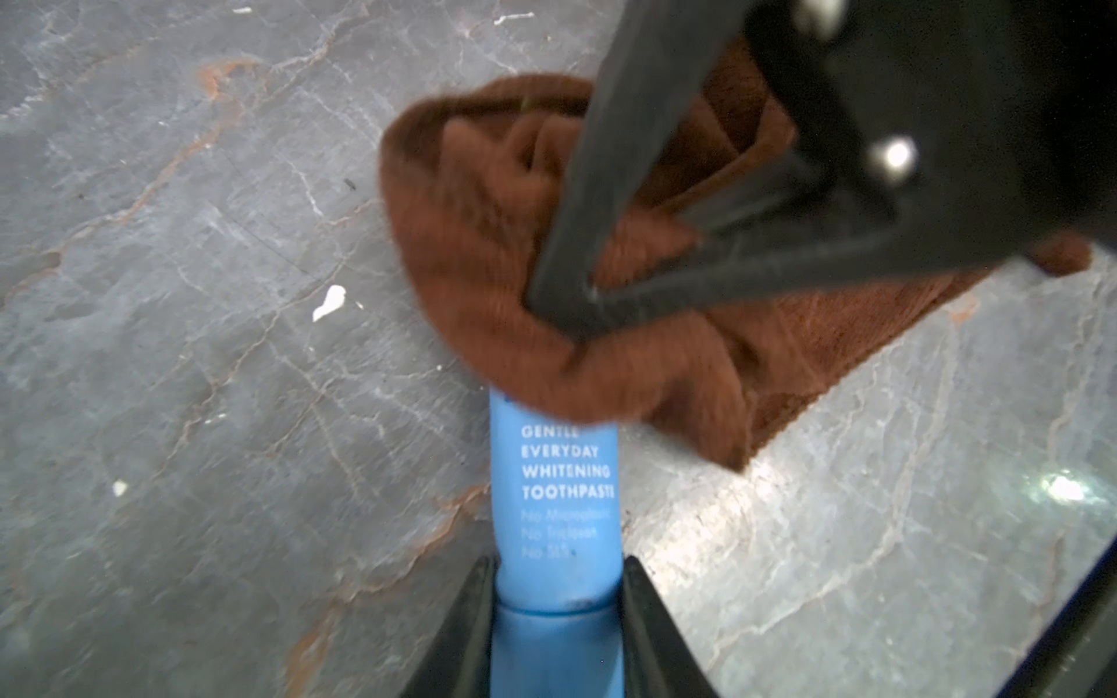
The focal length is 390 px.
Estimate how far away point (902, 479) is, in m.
0.12
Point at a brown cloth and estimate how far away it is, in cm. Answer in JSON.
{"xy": [471, 141], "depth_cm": 8.6}
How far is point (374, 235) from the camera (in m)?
0.12
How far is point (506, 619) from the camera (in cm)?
7.7
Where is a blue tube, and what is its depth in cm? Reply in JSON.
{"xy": [556, 505], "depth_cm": 8.1}
